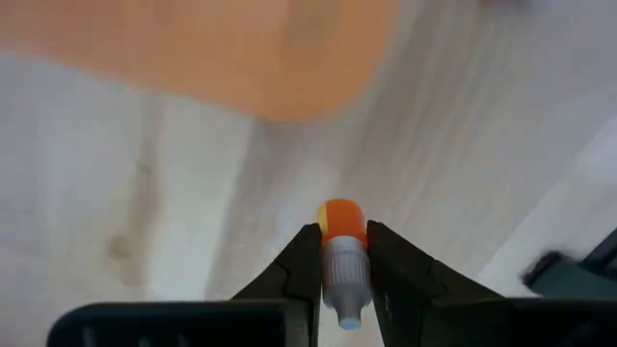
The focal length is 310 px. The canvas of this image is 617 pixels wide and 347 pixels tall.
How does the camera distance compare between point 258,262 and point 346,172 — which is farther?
point 258,262

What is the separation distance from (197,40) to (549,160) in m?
0.163

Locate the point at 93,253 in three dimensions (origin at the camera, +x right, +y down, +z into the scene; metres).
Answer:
(-0.127, 0.045, 0.181)

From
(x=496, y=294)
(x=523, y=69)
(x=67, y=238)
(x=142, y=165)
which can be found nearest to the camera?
(x=496, y=294)

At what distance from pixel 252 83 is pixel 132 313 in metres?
0.110

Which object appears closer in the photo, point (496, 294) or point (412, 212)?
point (496, 294)

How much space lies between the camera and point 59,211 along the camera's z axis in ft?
0.548

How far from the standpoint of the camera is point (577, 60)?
0.121 meters

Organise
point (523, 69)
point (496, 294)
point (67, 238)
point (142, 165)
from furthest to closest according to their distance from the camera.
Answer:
point (67, 238), point (142, 165), point (523, 69), point (496, 294)

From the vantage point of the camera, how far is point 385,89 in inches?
5.12

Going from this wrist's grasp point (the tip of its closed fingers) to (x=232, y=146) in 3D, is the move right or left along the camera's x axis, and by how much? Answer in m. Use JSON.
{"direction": "left", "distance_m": 0.046}

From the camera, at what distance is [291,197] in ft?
0.516

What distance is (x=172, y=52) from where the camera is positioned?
0.126 m

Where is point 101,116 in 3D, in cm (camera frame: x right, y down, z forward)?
(-9.5, -2.7, 14.0)

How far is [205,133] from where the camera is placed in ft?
0.466

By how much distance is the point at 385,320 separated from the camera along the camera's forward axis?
0.081 m

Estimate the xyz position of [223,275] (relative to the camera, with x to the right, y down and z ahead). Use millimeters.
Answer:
(-52, 59, 186)

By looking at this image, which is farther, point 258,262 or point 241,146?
point 258,262

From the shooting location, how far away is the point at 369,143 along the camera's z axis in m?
0.142

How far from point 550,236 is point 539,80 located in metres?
0.086

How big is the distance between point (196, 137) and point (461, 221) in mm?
137

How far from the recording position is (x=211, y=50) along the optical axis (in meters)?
0.125

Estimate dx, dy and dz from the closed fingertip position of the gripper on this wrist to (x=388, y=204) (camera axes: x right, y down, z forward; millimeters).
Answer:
(29, -5, 48)

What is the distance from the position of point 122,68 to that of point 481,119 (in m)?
0.154

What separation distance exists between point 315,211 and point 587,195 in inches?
5.21

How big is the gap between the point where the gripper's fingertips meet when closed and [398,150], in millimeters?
54

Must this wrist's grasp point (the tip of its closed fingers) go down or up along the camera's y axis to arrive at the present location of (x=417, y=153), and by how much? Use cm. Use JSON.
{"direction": "up", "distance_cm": 3.0}
